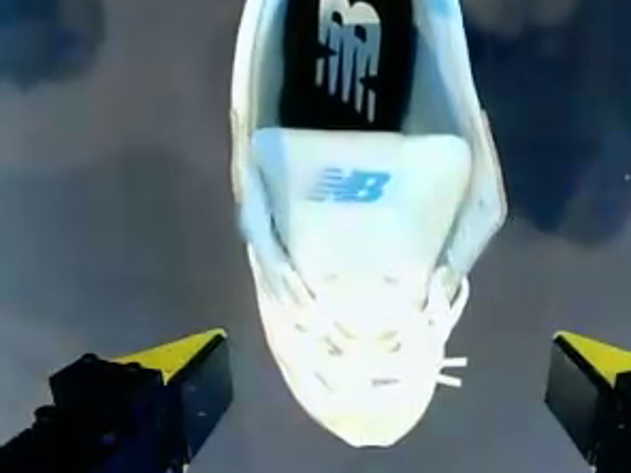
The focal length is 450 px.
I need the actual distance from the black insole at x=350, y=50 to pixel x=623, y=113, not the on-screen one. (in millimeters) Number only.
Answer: 181
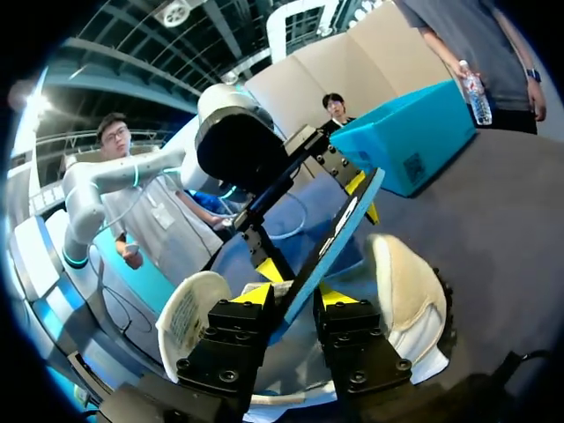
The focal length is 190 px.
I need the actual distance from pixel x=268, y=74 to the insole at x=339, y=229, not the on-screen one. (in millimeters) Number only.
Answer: 2121
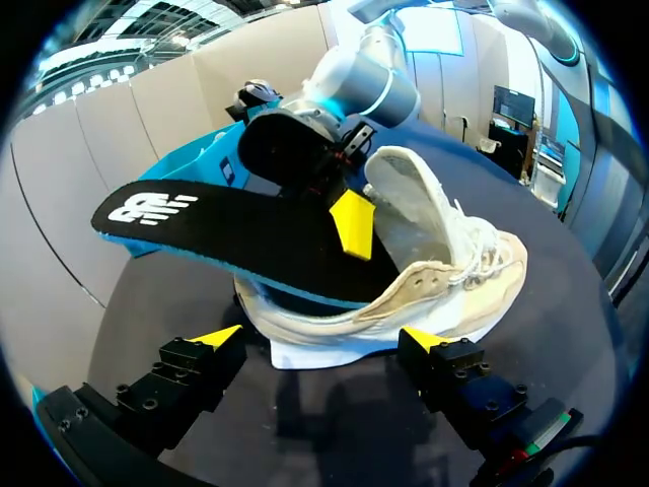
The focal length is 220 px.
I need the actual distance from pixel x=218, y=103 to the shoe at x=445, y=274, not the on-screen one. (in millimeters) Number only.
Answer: 2701
